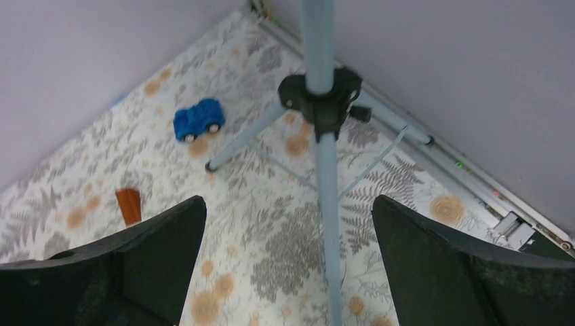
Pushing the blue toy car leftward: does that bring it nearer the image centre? No
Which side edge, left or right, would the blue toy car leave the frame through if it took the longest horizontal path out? Right
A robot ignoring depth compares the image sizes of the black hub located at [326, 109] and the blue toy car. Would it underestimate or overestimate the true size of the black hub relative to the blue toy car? Overestimate
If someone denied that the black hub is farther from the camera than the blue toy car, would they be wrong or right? Right
